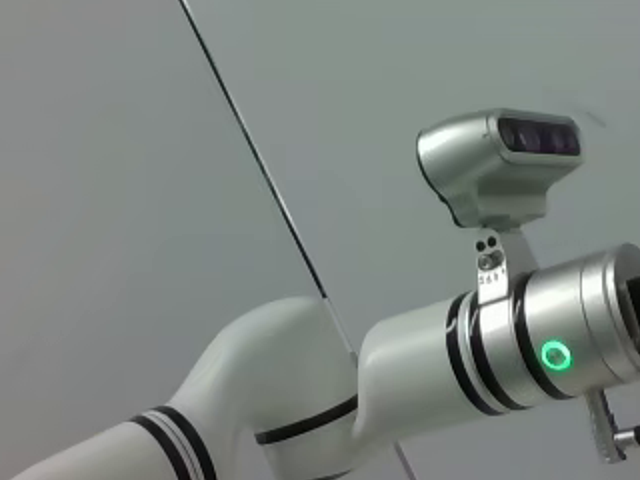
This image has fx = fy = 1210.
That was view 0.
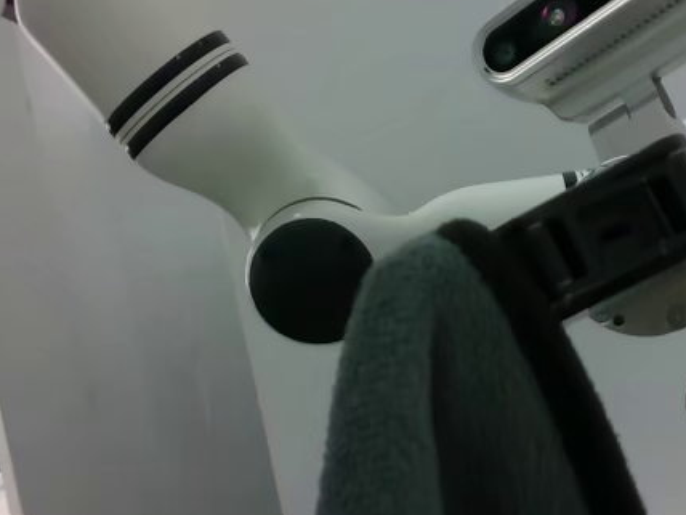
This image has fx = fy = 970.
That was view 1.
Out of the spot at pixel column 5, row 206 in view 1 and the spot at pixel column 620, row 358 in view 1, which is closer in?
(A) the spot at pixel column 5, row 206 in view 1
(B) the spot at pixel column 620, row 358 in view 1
B

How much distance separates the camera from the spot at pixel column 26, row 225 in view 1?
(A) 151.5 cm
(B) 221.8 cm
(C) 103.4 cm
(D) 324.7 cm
A

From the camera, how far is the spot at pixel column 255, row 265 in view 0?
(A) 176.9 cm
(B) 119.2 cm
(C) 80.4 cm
C

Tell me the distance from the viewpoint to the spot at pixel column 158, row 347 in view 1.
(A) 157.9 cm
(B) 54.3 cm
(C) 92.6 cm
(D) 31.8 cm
A

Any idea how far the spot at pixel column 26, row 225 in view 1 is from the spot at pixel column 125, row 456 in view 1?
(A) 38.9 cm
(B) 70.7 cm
A

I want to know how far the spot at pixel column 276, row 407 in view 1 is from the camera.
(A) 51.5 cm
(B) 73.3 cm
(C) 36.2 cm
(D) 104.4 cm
B

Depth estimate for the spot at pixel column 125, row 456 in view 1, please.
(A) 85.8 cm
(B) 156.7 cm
B

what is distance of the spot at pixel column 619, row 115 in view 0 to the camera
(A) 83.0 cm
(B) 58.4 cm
A

